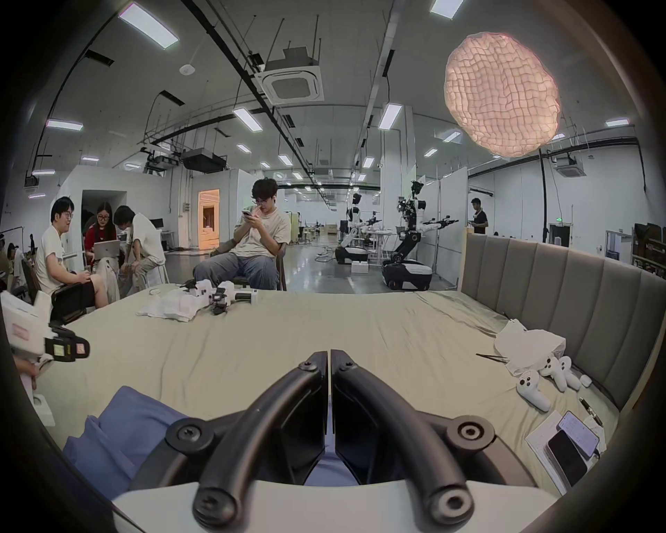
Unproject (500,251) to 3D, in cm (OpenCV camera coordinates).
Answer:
(77.2, -7.4, 69.8)

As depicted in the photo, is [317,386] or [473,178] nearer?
[317,386]

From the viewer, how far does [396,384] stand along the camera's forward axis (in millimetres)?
396

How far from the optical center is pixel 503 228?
17.830 feet

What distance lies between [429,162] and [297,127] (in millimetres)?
4998

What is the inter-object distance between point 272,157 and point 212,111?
10.540 feet

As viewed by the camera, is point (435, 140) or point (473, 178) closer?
point (435, 140)

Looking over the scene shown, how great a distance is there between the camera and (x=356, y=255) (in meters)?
4.003

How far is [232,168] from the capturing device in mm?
6451

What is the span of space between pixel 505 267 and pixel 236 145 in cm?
820.9

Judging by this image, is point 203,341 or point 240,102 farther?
point 240,102

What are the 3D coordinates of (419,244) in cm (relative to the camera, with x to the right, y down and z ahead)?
(189.7, -50.4, 406.7)

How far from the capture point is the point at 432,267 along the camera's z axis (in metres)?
3.415

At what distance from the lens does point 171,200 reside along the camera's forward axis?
5.386 metres

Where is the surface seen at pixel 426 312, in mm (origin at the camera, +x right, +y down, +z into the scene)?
(403, 198, 779)

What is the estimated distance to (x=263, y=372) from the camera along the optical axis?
1.395 feet

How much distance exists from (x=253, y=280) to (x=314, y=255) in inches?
158.18

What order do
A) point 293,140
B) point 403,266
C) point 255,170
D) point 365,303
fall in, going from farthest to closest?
point 255,170
point 293,140
point 403,266
point 365,303

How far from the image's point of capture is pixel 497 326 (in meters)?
0.581

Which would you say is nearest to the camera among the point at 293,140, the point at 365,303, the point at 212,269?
the point at 365,303

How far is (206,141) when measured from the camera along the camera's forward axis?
203.01 inches

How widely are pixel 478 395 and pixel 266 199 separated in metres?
1.685

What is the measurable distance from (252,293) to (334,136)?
288.81 inches
